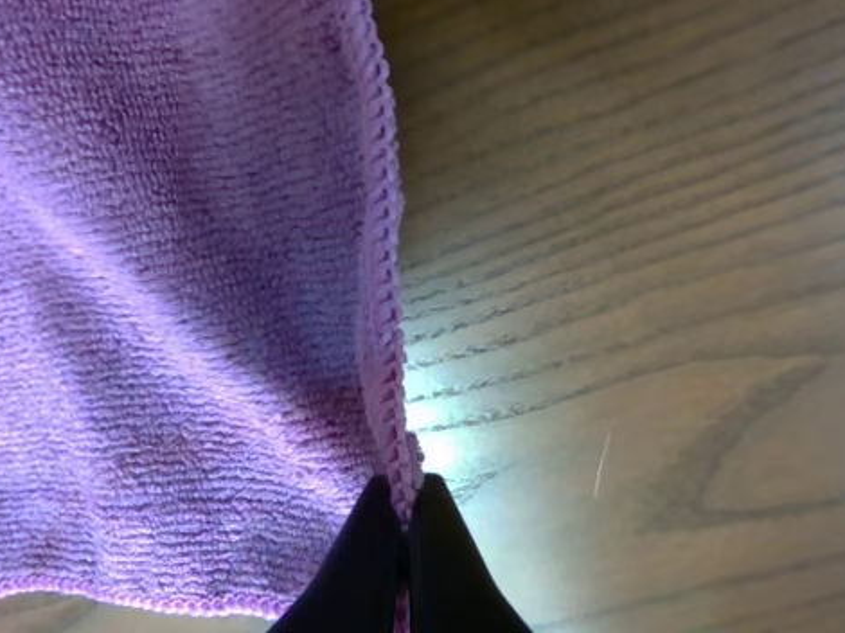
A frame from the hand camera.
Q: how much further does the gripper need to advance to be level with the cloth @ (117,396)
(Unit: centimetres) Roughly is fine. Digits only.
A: 3
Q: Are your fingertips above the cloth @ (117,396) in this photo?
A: no
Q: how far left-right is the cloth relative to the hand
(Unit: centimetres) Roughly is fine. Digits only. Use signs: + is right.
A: -6
